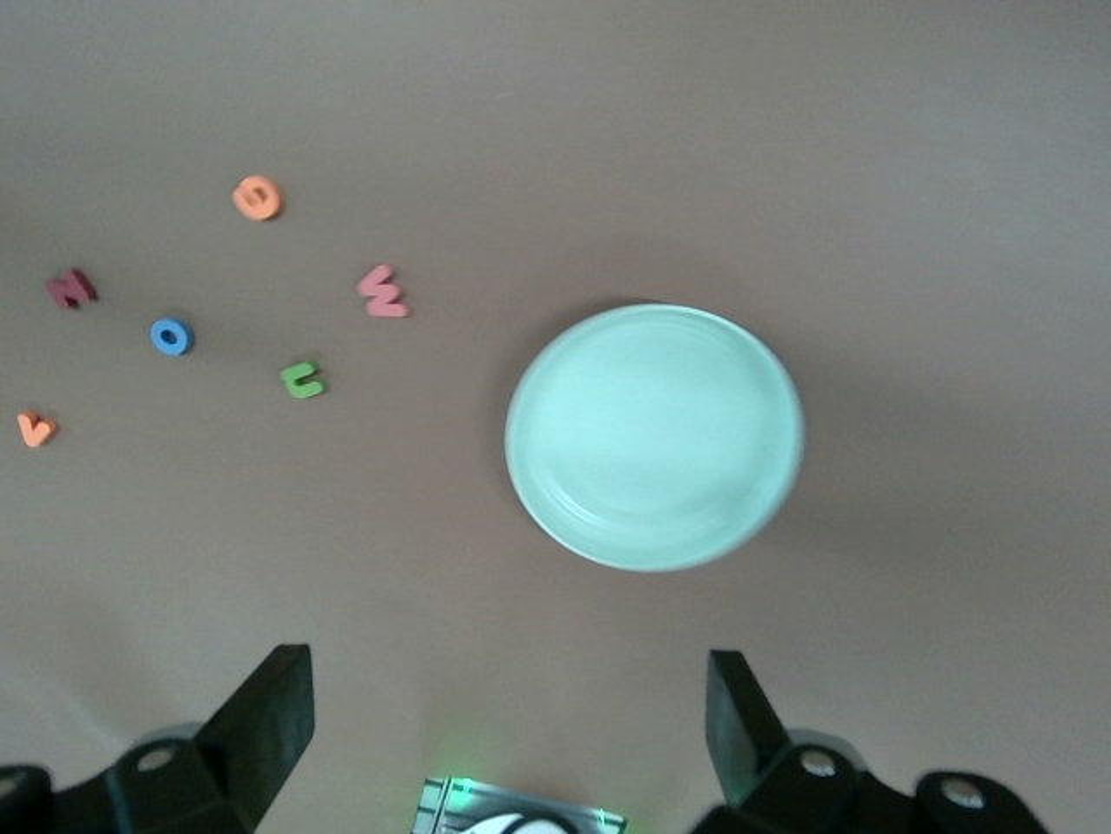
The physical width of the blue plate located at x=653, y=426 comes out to 20.1cm.
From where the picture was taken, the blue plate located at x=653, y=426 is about 47.5cm away.
